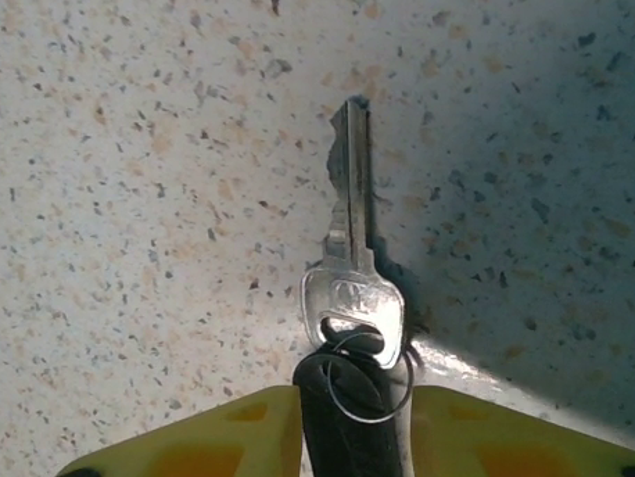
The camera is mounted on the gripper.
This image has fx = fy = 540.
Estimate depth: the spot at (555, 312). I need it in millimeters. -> 93mm
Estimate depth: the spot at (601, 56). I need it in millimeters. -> 79mm
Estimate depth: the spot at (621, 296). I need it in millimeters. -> 87mm
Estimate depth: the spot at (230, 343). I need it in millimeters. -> 133mm
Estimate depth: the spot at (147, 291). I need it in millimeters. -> 143mm
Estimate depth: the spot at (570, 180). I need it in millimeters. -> 86mm
